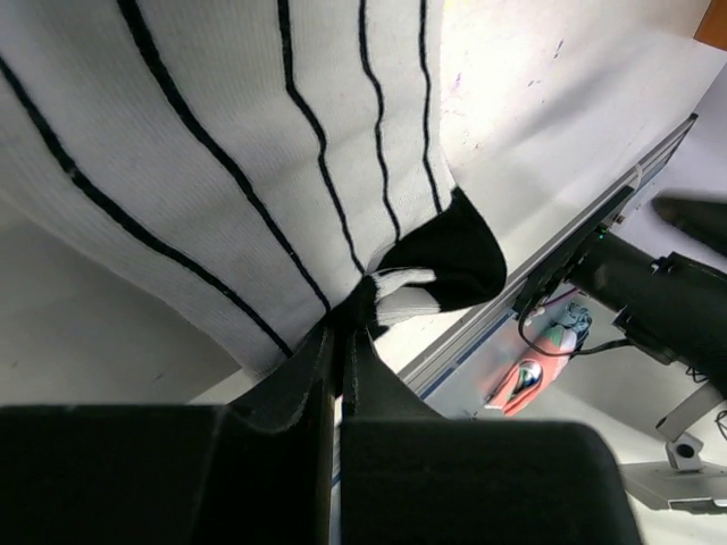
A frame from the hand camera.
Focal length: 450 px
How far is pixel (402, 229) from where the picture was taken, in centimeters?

About 14 cm from the camera.

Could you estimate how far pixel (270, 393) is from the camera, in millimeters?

The depth is 84 mm.

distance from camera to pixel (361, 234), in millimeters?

Around 125 mm.

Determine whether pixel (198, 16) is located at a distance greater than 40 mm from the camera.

yes

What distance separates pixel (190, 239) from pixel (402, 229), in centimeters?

Just about 7 cm.

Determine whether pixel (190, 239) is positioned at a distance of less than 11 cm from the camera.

yes

